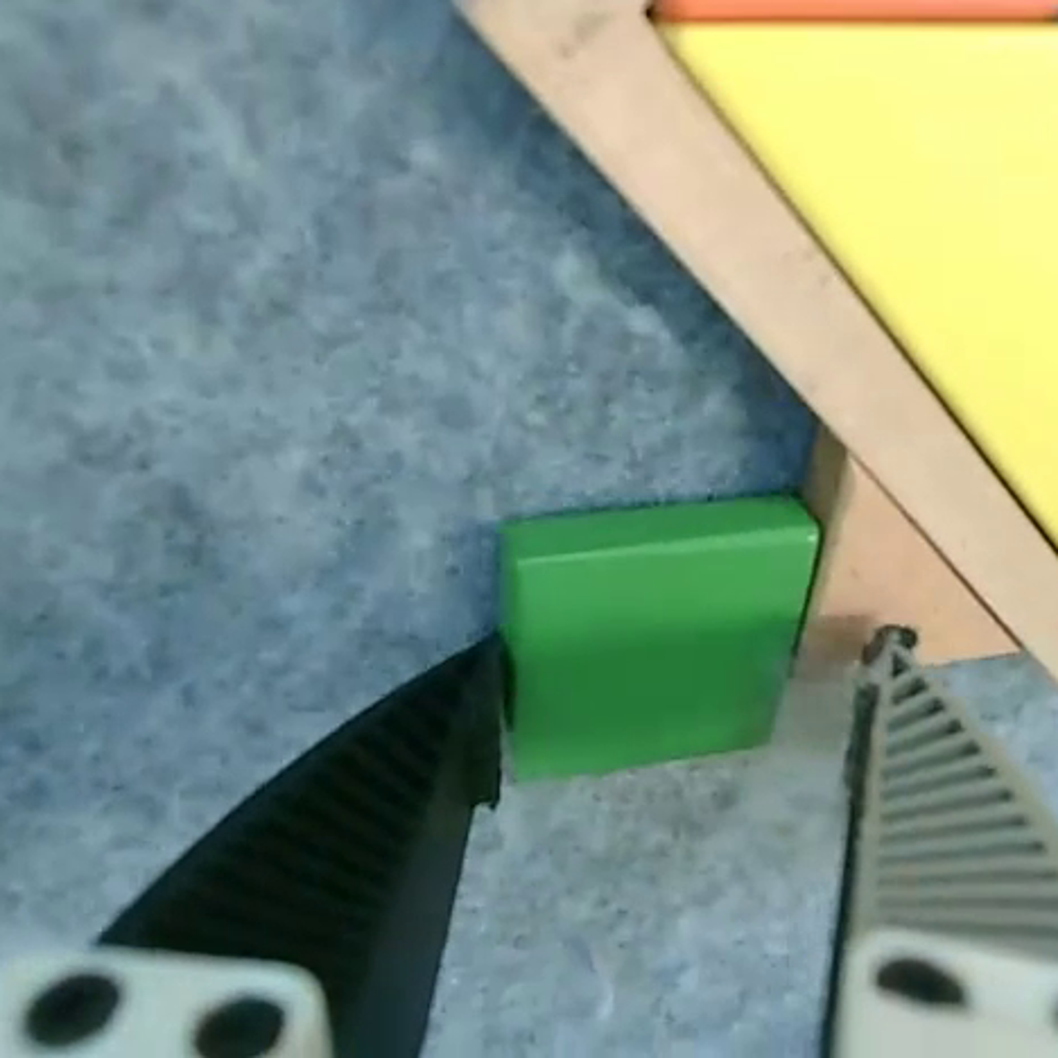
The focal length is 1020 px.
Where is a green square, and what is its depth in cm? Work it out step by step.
Pixel: (652, 618)
Endpoints: (509, 649), (800, 625)
Size in pixels = √((800 - 509)² + (649 - 625)²) = 292 px
Physical size ≈ 3.5 cm
Distance from the camera = focal length · physical size / size in pixels = 1020 · 3.5 / 292 = 12.2 cm
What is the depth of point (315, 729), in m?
0.125
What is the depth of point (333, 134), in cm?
8.7
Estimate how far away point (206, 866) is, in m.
0.089
